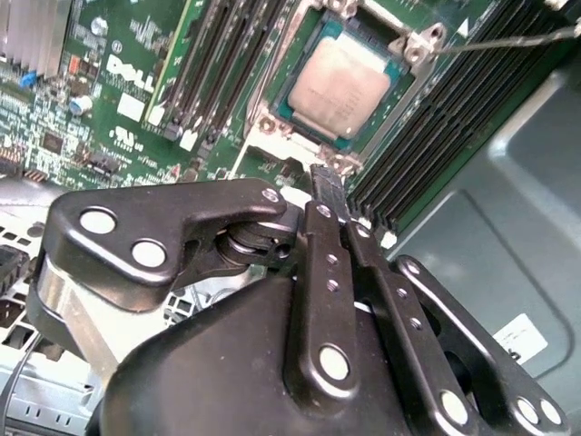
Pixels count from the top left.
What's the z-distance of the point at (34, 113) from the camera? (in cm) Spell it out. twenty-one centimetres
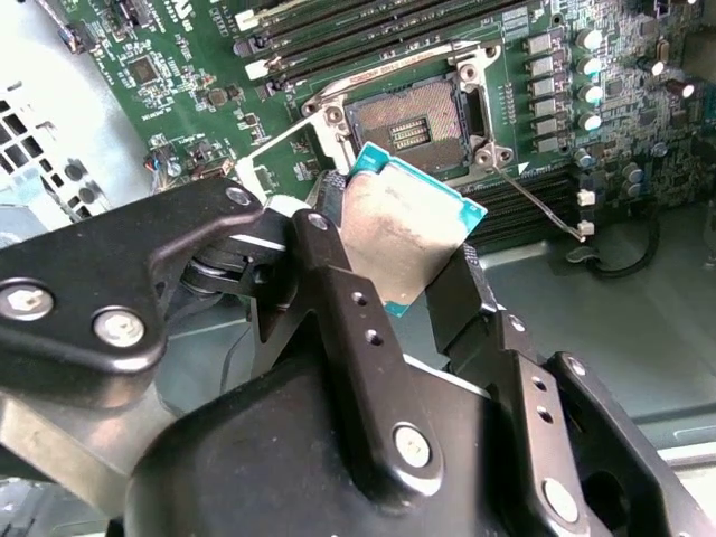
What's the z-distance of the point at (273, 185) from the camera? (in cm) Spell it out. twenty-six centimetres
